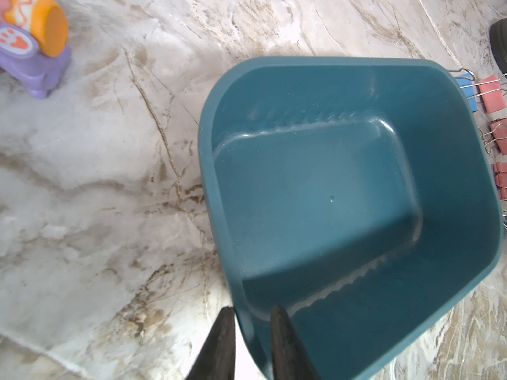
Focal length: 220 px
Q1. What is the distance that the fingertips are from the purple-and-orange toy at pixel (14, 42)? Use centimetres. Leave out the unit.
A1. 15.7

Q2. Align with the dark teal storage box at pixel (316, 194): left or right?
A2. right

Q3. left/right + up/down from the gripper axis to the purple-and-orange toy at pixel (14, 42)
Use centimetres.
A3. left by 10.8, up by 10.0

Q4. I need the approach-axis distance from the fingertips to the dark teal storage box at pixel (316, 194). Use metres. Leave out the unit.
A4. 0.108

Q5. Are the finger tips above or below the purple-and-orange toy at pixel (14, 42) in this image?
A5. below

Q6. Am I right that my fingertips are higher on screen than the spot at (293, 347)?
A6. yes

